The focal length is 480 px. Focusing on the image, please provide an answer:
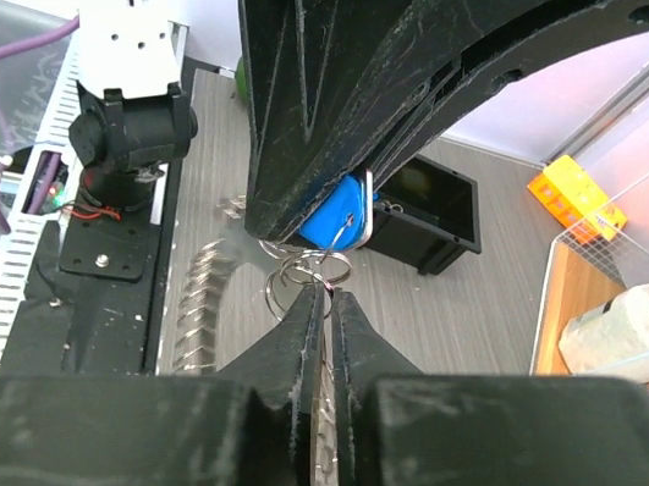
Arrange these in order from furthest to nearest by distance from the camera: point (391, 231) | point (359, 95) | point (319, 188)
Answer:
1. point (391, 231)
2. point (319, 188)
3. point (359, 95)

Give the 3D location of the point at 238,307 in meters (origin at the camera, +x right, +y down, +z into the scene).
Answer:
(-0.083, 0.063, 0.471)

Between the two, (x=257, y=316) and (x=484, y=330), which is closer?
(x=257, y=316)

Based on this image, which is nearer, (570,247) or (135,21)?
(135,21)

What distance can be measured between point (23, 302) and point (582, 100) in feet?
2.871

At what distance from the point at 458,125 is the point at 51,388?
0.888 meters

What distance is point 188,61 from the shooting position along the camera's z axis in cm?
65.8

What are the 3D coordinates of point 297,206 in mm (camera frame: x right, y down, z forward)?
(-7, -10, 134)

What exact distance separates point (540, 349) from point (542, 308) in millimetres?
73

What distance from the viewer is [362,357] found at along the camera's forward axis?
9.0 centimetres

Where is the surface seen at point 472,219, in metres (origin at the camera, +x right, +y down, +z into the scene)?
(0.178, -0.029, 0.571)

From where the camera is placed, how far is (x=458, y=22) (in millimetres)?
94

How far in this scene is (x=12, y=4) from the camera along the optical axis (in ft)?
1.866

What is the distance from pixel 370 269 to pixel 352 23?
18.00 inches

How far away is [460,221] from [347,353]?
532 millimetres

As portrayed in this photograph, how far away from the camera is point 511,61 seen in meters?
0.111

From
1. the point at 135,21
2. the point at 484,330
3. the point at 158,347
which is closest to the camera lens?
the point at 135,21

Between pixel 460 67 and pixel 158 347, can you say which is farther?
pixel 158 347

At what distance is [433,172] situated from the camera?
1.977 ft

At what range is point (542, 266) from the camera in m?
0.695

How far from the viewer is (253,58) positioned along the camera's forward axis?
0.450 feet

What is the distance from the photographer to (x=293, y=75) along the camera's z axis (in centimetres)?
13.4

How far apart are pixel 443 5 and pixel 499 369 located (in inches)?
21.23
